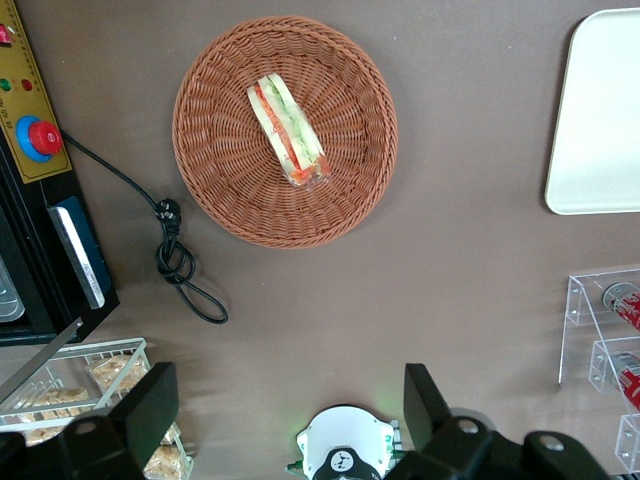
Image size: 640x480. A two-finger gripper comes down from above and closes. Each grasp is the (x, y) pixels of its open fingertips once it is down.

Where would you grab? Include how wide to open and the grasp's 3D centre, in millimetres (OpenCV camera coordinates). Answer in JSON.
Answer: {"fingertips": [[154, 263], [203, 265]], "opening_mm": 80, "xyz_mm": [-231, 30, 624]}

